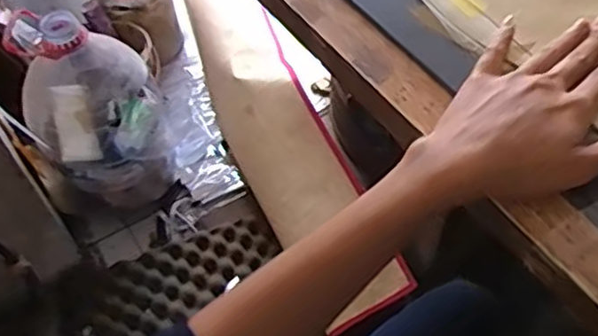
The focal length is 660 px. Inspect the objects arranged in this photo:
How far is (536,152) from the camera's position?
35.2 cm

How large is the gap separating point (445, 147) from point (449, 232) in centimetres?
70.4

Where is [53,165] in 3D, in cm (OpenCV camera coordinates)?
(-45.3, -0.5, 123.3)

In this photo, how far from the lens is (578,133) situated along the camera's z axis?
1.179 feet

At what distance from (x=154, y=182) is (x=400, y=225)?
1010 millimetres

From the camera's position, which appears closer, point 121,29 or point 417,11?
point 417,11

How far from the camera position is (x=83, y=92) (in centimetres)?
118.6

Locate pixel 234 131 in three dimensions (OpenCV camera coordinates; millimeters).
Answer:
(-134, -76, 1383)

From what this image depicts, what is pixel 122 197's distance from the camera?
4.193ft

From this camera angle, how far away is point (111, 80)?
1.158 metres

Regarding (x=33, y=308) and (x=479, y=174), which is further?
(x=33, y=308)

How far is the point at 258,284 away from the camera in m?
0.373

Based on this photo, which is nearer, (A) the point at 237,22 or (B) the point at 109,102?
(B) the point at 109,102

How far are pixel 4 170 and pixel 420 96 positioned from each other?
78.4 cm

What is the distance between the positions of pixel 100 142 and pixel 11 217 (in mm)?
196

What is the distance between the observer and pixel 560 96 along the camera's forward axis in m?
0.372

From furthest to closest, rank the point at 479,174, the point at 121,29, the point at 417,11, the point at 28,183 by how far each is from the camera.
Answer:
the point at 121,29 → the point at 28,183 → the point at 417,11 → the point at 479,174

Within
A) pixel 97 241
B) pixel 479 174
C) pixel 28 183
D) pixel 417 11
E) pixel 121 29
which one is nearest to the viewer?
pixel 479 174

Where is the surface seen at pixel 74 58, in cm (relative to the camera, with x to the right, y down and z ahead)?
(-39.2, -19.1, 116.4)

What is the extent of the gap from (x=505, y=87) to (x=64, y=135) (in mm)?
964

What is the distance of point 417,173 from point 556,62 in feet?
0.408

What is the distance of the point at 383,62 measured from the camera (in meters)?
0.433

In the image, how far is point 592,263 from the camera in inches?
13.71
